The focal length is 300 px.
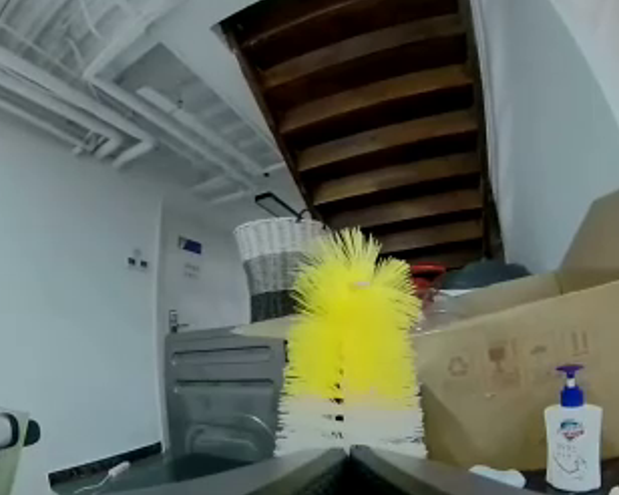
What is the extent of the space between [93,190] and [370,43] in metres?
2.11

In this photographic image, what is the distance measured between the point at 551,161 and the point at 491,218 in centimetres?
106.7

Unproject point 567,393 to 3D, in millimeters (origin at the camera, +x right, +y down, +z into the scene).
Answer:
(331, 178, 274)

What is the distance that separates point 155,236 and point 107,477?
1.87 meters

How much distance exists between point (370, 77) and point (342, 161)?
55.9cm

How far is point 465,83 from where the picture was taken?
4.941ft

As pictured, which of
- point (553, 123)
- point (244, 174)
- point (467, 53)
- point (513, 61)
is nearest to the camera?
point (553, 123)

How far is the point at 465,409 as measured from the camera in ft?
1.21

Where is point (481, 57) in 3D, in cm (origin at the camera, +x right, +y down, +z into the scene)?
(88.3, -107.6, 140.1)

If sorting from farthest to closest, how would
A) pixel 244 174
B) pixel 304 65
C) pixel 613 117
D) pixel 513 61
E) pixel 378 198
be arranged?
pixel 244 174 > pixel 378 198 > pixel 304 65 > pixel 513 61 > pixel 613 117

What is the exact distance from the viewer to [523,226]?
59.59 inches

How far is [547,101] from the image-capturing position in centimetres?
94.6

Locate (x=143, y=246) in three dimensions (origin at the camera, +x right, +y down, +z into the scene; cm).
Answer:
(-137.6, -4.0, 243.6)

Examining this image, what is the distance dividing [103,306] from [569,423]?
2.51 meters

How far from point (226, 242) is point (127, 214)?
1.18 metres

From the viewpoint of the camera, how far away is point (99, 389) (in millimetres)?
1762

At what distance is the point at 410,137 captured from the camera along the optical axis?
1.80m

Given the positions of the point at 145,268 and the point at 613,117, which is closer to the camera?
the point at 613,117

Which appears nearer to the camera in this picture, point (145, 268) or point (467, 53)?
point (467, 53)

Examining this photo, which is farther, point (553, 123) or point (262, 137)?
point (262, 137)

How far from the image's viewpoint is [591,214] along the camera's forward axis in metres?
0.69

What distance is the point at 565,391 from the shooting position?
0.28m

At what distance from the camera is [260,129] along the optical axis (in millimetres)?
2267
